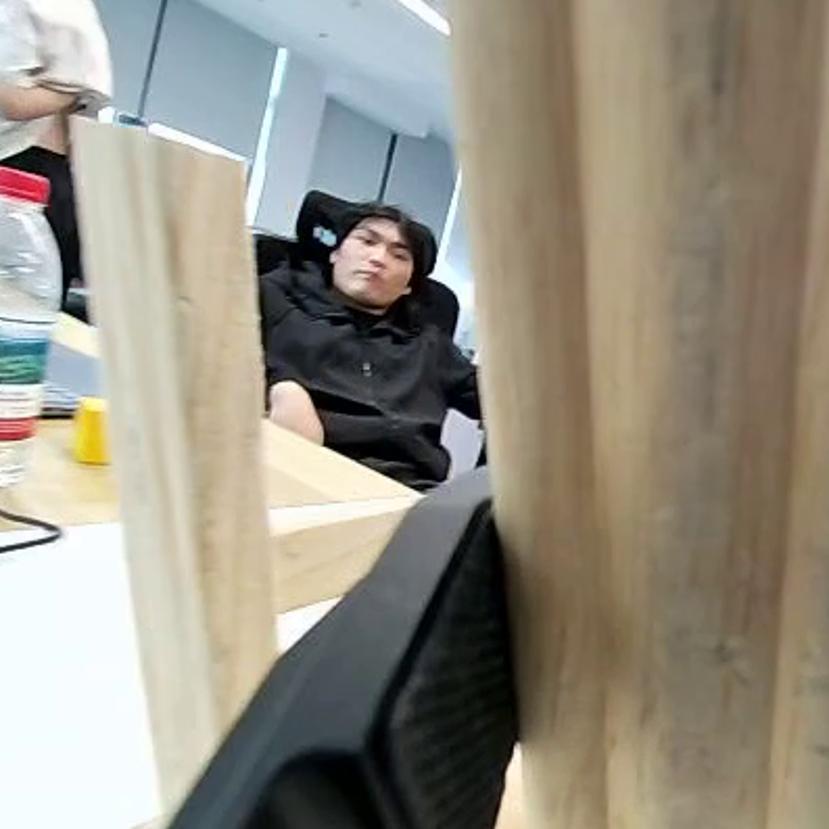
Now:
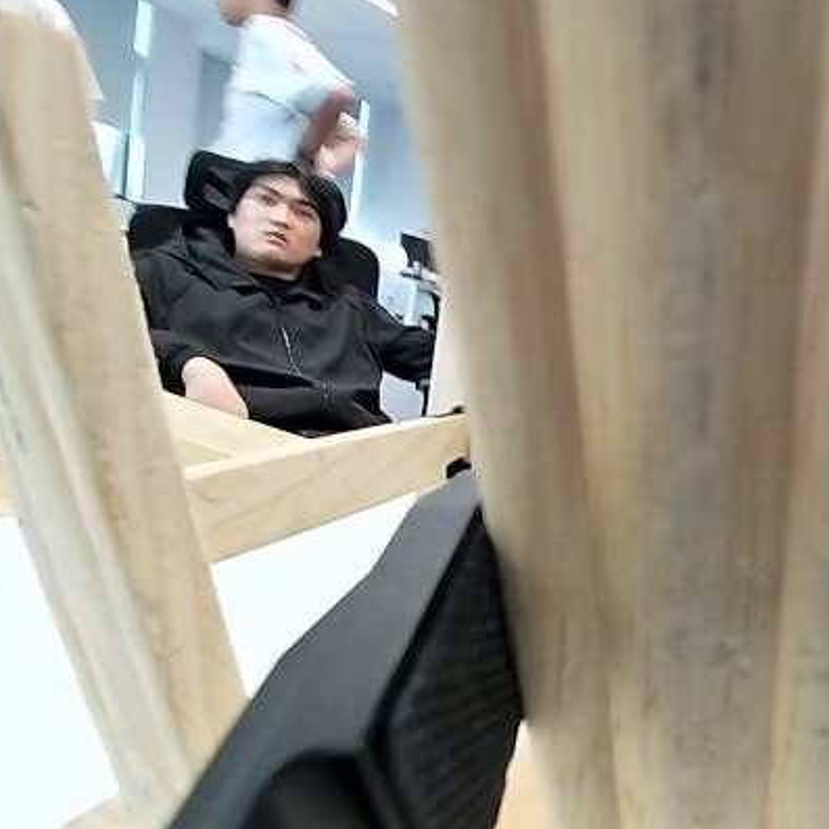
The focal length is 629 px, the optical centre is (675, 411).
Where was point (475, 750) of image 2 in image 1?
on the gripper
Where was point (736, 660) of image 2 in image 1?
moved
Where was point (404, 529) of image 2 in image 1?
on the gripper
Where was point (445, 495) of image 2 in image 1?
on the gripper
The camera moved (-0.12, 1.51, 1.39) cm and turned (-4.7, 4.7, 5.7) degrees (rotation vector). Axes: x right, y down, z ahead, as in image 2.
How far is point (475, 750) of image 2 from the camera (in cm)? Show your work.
Match in image 1: it moves with the camera, so can't triangulate
Depth ≈ 6.7 cm
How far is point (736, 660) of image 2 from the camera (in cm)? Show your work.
Match in image 1: it moved, so can't triangulate
Depth ≈ 7.4 cm
